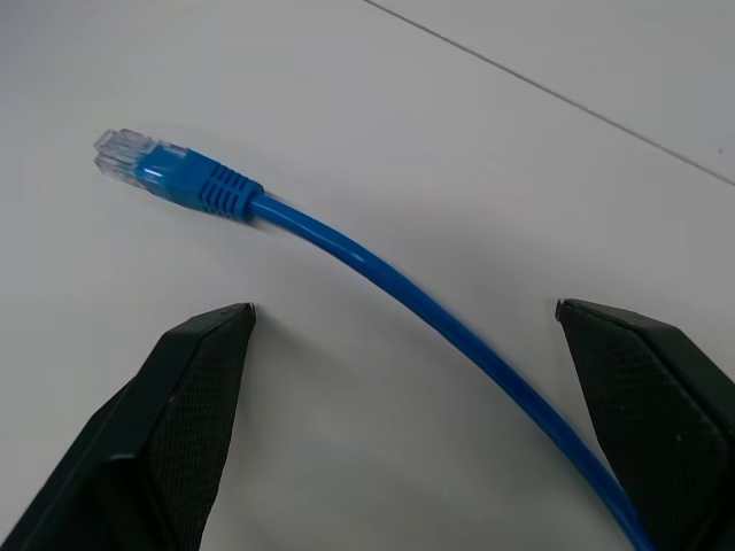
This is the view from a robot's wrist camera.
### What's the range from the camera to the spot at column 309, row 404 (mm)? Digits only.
96

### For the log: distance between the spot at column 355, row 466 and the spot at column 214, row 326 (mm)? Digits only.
41

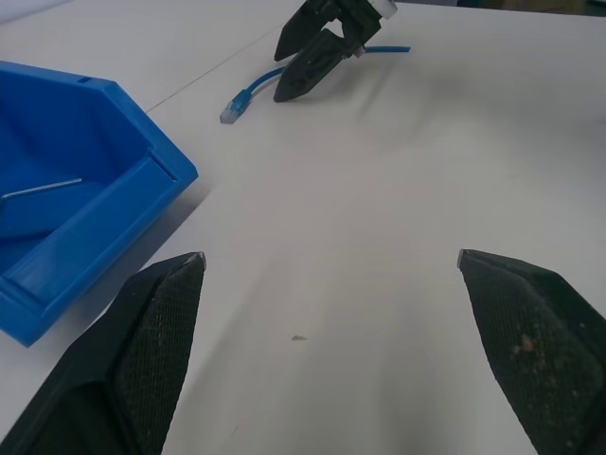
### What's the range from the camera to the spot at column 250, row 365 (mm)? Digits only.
166

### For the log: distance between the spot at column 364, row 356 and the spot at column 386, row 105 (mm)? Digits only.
232

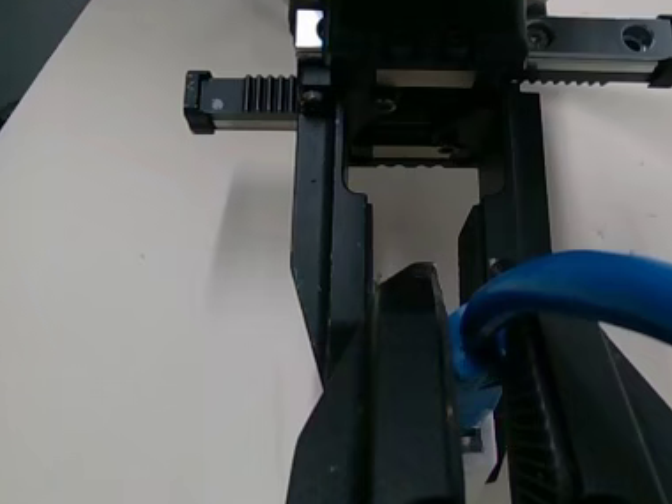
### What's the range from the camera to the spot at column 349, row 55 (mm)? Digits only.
119

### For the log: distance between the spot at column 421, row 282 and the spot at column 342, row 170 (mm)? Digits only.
48

